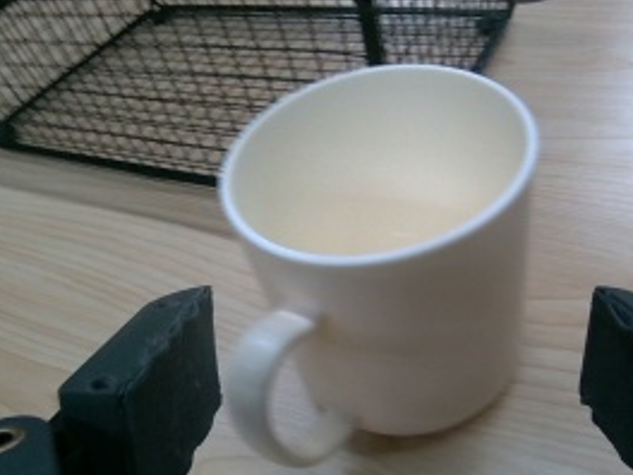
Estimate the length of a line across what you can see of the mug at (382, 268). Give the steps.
Real size ~ 11.3 cm
Endpoints: (375, 68), (388, 433)
Size in the image = sqrt((388 - 375)**2 + (433 - 68)**2) = 365 px
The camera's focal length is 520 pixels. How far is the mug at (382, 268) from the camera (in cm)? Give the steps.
Depth = focal length * real size / size in the image = 520 * 11.3 / 365 = 16.1 cm
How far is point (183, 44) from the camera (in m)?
0.418
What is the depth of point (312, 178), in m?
0.167
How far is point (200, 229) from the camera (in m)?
0.268
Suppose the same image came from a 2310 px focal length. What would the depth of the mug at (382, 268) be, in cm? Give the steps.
Depth = focal length * real size / size in the image = 2310 * 11.3 / 365 = 71.5 cm
